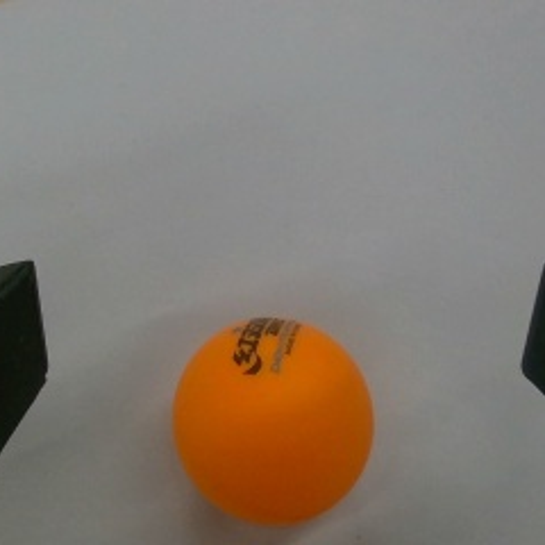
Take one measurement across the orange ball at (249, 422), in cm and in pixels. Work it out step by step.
Actual size ≈ 3.8 cm
Edge pixels: (173, 422), (373, 422)
Size in the image = 373 - 173 = 200 px
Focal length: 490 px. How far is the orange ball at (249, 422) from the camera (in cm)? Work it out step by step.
Depth = focal length × actual size / size in the image = 490 × 3.8 / 200 = 9.3 cm
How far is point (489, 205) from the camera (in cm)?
16.0
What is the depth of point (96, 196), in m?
0.148
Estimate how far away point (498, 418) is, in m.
0.126
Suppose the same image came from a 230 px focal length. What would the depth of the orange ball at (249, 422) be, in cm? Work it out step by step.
Depth = focal length × actual size / size in the image = 230 × 3.8 / 200 = 4.4 cm
